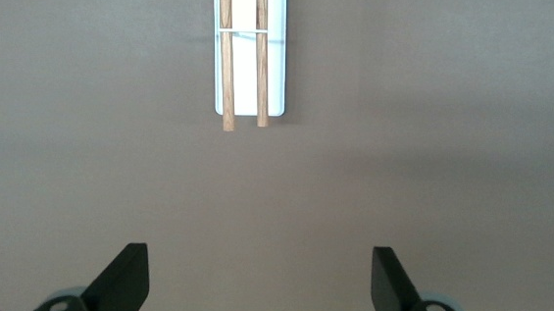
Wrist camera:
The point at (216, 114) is 0 mm above the table.
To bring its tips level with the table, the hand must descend 433 mm.
